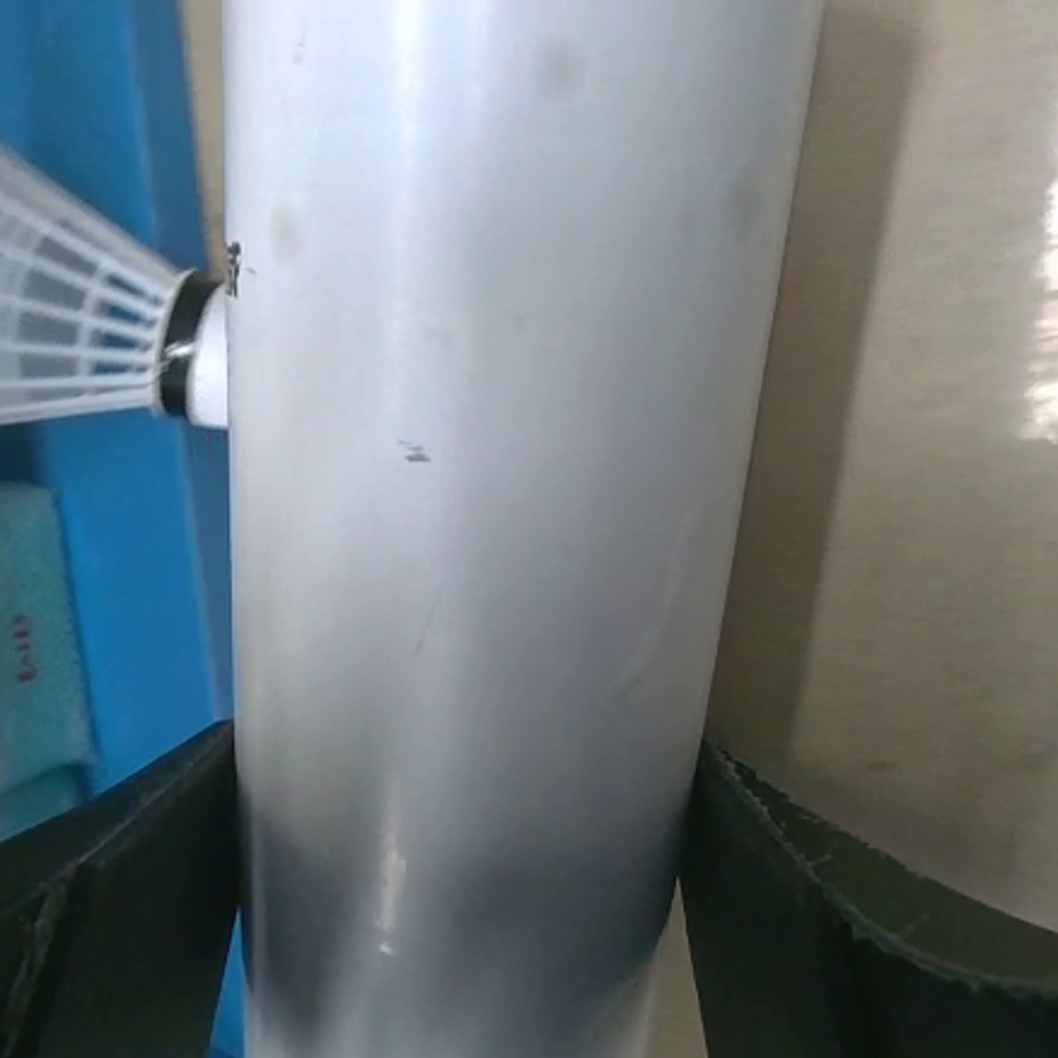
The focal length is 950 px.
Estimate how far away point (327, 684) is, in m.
0.098
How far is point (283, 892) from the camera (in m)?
0.110
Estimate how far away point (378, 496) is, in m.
0.090
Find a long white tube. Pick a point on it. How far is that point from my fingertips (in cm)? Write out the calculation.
Where the fingertips would meet: at (465, 743), depth ≈ 14.8 cm
Long white tube: at (510, 211), depth ≈ 8.0 cm
Ahead = object depth - fingertip depth = 8.0 - 14.8 = -6.8 cm
Right of the fingertips ≈ 0.8 cm
Down from the fingertips ≈ -5.6 cm
Total distance = √(ahead² + right² + down²) = √((-6.8)² + 0.8² + (-5.6)²) = 8.8 cm
